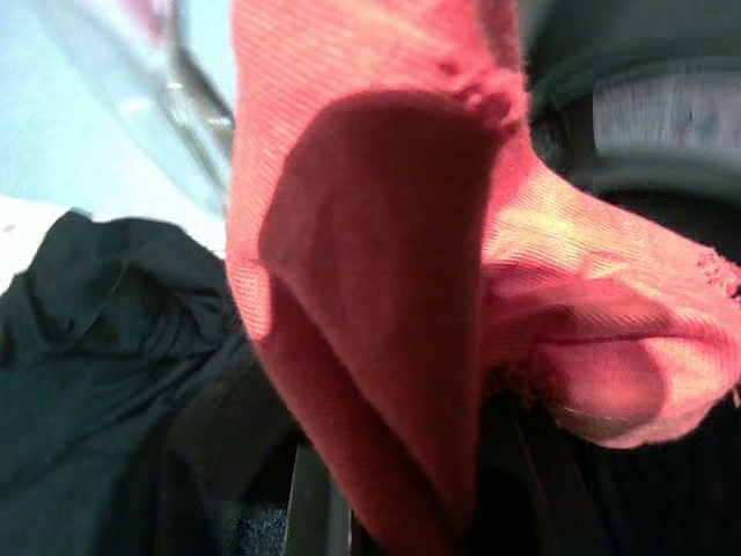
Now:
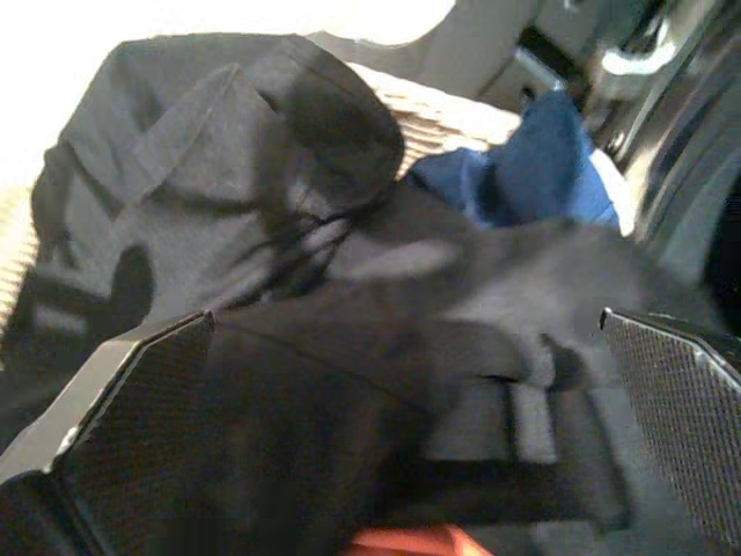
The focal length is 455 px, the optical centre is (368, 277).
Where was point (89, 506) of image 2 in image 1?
on the gripper
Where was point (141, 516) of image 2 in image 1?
on the gripper
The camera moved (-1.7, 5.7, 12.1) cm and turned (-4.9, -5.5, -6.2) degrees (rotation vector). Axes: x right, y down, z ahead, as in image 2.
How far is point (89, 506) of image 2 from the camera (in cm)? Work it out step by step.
In image 1: it moves with the camera, so can't triangulate
Estimated depth ≈ 6.3 cm
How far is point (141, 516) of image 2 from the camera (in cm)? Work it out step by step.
In image 1: it moves with the camera, so can't triangulate
Estimated depth ≈ 7.5 cm
